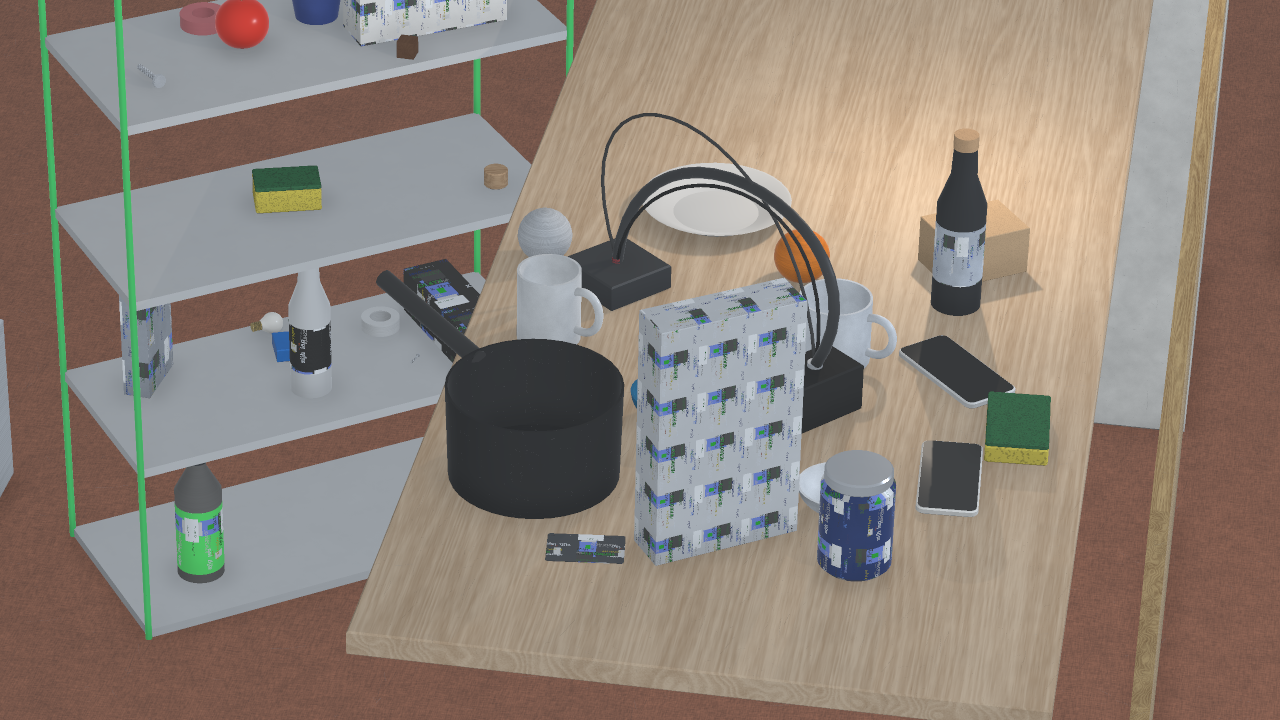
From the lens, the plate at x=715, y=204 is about 17.4ft away.
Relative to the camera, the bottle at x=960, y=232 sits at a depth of 16.5ft.
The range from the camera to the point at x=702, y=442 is 14.9ft.
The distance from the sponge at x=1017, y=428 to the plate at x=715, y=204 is 2.1ft.
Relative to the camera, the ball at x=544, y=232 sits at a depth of 16.8ft.
